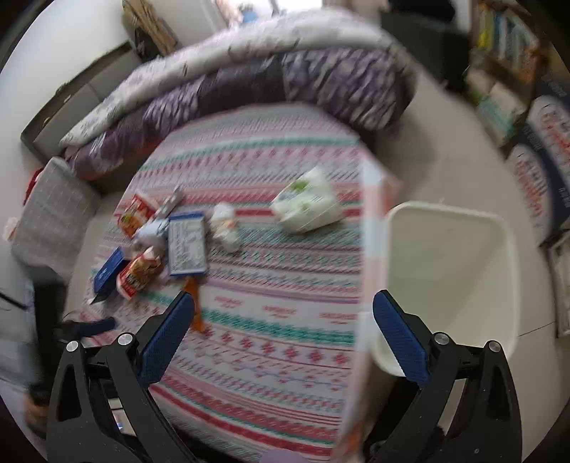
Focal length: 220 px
How wide is the white paper bag located at (307,206), for grasping purposes in centimeters? Just the number. Answer: 8.2
What's the z-distance of the cream bin located at (452,278) from the camera in centimeters? Just the number. Answer: 35.2
Which one is closer up, the carton located at (187,245) or the bed located at (249,82)? Answer: carton
